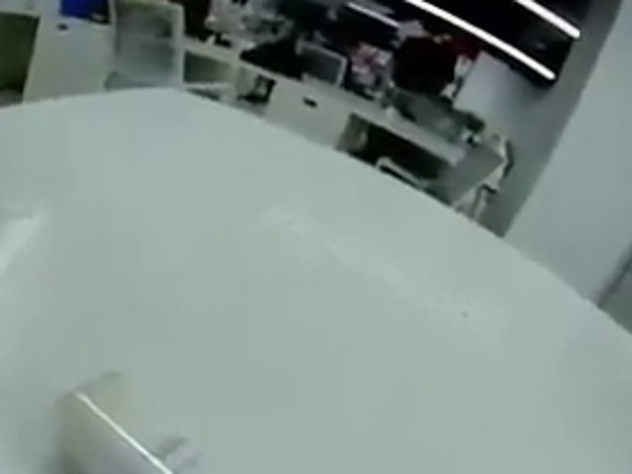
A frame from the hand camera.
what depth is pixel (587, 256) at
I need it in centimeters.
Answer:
Approximately 263.9 centimeters.
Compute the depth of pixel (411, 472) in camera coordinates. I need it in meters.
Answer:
Approximately 0.283 meters.
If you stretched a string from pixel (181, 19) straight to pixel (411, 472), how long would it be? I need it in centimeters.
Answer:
Approximately 185.5 centimeters.
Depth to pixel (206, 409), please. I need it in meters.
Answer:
Approximately 0.258 meters.
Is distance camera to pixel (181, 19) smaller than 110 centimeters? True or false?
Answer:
False.
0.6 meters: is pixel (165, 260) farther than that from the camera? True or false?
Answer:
False.
